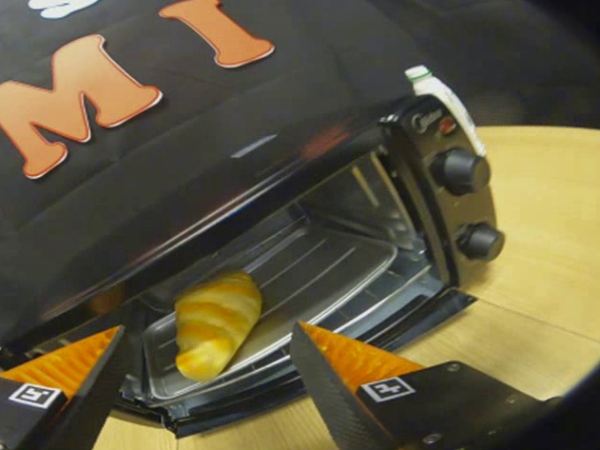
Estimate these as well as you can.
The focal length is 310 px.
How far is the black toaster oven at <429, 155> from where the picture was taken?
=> ~0.163 meters
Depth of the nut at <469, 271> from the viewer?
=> no nut visible
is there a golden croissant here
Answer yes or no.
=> yes
